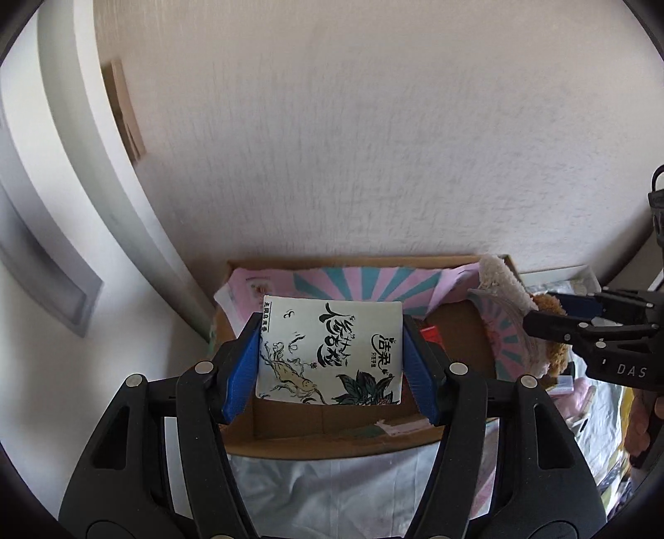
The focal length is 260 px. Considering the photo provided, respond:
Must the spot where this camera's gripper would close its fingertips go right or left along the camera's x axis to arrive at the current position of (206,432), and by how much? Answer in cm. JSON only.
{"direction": "left", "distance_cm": 3.1}

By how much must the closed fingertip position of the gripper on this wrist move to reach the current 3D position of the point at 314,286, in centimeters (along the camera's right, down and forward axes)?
(-1.7, -0.5, 12.5)

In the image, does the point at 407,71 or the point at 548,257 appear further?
the point at 548,257

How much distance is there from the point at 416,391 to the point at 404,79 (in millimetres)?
167

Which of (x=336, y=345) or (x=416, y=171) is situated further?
(x=416, y=171)

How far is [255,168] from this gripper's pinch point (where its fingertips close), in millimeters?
122

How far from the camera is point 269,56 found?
11.2 cm

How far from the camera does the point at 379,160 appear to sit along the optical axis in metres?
0.18

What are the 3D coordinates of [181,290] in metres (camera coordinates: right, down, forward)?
(-0.151, 0.034, 0.223)

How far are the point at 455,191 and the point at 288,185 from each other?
14.2cm

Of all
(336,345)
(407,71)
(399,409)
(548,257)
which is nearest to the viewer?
(336,345)

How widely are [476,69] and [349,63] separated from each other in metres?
0.09

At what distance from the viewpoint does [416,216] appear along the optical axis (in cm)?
22.1

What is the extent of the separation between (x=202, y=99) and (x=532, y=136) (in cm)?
25.6

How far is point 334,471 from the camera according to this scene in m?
0.20

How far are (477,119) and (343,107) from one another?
0.10 meters

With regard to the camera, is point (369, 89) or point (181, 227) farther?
point (181, 227)

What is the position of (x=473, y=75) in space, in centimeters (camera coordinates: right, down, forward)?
(9.4, -12.1, 11.9)

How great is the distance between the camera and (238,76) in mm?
120

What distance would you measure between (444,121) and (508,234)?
0.17m

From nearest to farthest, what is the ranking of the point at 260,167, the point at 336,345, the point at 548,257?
the point at 336,345 → the point at 260,167 → the point at 548,257

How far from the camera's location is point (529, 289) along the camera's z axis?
1.099ft

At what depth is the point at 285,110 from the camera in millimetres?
143

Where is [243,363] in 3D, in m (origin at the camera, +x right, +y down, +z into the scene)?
(-0.031, 0.037, 0.080)

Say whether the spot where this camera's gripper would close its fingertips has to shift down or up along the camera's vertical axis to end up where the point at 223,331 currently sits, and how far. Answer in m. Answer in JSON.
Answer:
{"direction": "down", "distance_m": 0.033}

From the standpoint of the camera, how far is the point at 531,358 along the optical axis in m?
0.19

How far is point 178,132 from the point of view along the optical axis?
0.465 feet
